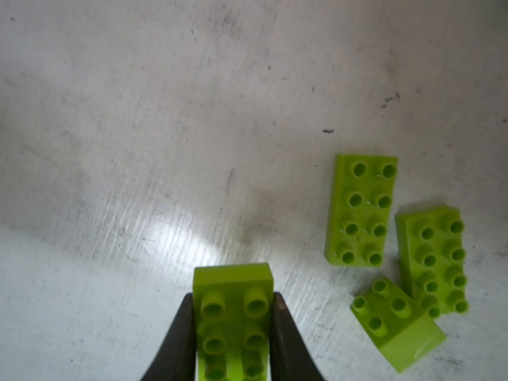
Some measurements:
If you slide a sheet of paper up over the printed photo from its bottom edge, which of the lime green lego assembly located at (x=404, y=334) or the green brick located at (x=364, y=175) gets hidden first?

The lime green lego assembly

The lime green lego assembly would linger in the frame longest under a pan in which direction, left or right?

Right

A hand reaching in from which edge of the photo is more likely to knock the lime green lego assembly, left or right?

Right

